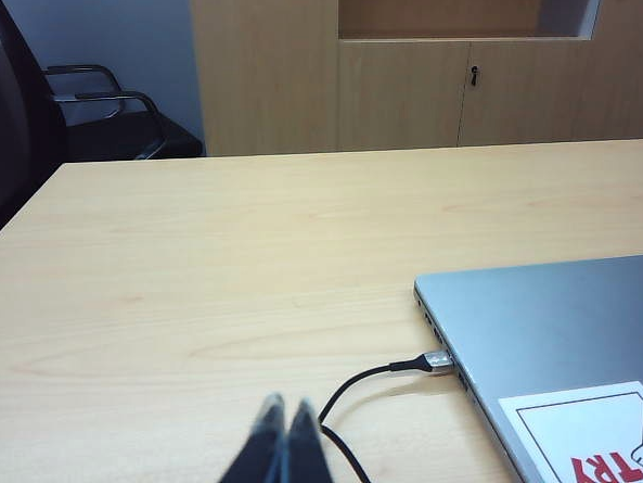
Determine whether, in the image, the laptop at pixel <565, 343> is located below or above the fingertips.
In the image, the laptop at pixel <565, 343> is above the fingertips.
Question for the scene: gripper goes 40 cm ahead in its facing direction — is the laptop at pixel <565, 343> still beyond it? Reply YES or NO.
NO
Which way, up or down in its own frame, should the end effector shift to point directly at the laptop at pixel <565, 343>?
Shift down.
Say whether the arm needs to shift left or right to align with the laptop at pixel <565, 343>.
Should be right.
